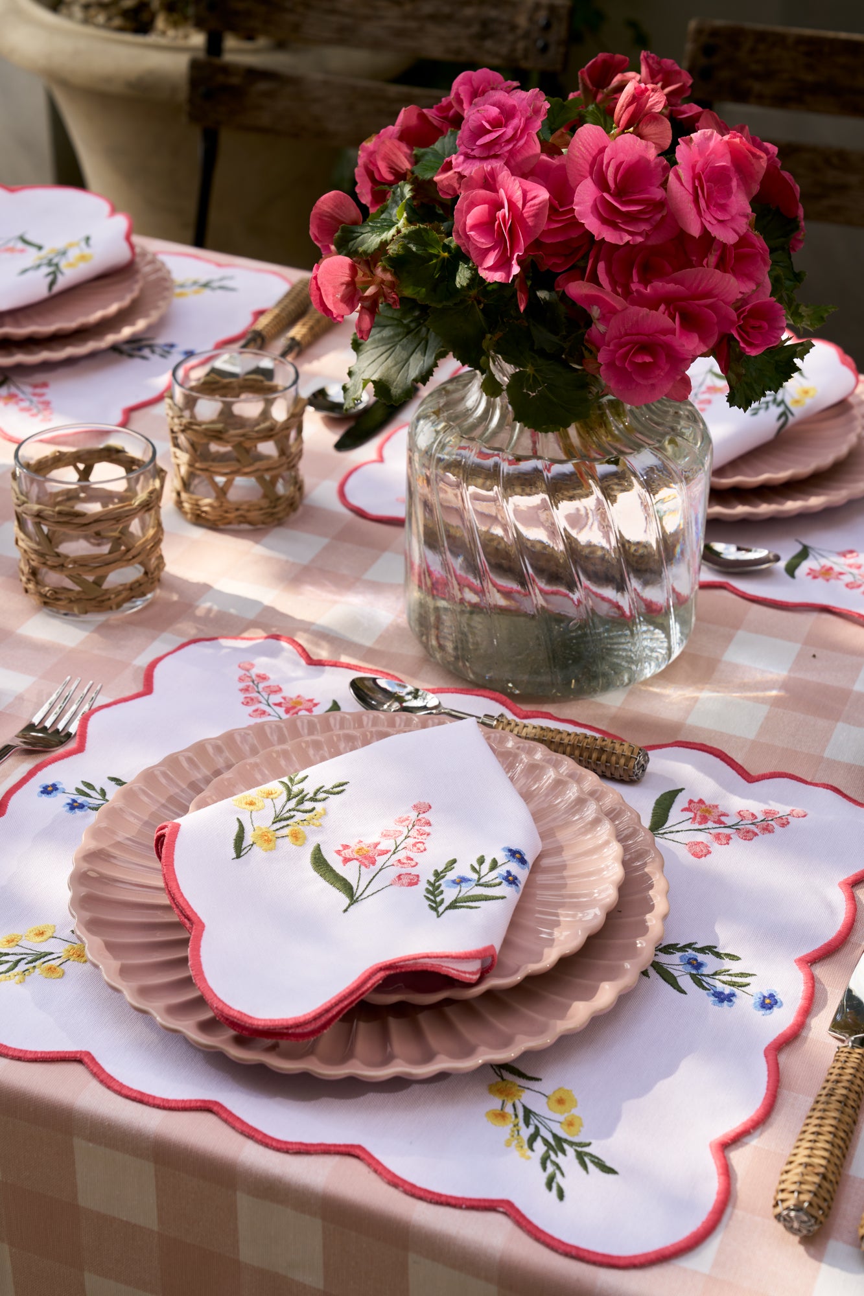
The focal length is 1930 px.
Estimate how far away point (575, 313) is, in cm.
95.8
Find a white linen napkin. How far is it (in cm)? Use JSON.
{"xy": [350, 877], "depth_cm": 86.9}
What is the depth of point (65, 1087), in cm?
82.6
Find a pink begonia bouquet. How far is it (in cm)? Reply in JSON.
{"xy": [567, 246], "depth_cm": 93.5}
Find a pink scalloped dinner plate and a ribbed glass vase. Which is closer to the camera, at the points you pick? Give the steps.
Pink scalloped dinner plate: at (366, 1033), depth ≈ 83.2 cm
Ribbed glass vase: at (554, 539), depth ≈ 102.6 cm
Depths: 83.2 < 102.6
Closer to the camera: pink scalloped dinner plate
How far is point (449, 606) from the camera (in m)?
1.064
